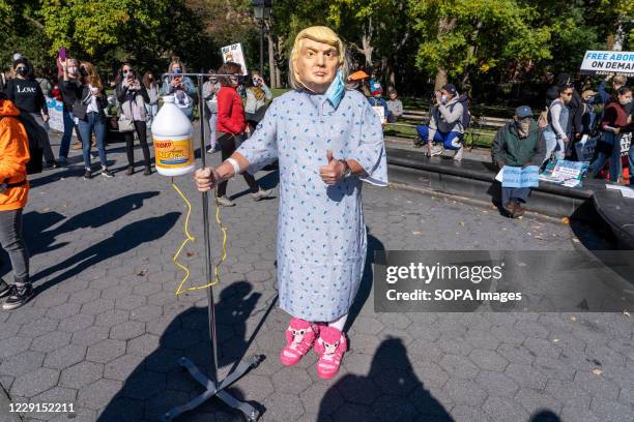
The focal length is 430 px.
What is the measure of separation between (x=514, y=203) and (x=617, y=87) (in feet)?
13.4

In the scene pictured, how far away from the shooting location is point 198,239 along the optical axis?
5.58 meters

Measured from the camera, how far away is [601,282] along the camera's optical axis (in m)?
4.68

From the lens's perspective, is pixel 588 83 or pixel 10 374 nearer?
pixel 10 374

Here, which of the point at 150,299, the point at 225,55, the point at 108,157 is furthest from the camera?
the point at 225,55

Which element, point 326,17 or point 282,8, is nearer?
point 326,17

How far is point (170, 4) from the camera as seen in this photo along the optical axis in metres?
28.8

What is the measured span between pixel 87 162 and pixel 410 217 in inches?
229

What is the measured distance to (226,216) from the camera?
639 centimetres

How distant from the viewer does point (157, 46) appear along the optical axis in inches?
1230

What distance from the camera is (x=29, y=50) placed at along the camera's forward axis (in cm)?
2411

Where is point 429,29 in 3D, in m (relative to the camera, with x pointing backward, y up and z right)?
(-13.34, 5.62, 3.47)

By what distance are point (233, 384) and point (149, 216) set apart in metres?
3.79

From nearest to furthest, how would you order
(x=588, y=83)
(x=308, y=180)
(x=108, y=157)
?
1. (x=308, y=180)
2. (x=108, y=157)
3. (x=588, y=83)

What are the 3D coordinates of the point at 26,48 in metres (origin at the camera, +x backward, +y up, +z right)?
(-24.16, 9.13, -16.26)

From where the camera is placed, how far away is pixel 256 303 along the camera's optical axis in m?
4.14

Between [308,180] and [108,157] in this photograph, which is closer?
[308,180]

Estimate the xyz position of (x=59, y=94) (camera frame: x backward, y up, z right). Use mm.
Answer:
(-9922, 2678, -5916)

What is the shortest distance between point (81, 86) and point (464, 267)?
7296mm

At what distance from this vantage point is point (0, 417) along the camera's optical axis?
2785 mm

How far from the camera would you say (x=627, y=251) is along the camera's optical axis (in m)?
4.84

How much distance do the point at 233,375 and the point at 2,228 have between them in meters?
2.45

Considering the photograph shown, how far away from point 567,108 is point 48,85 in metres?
12.0
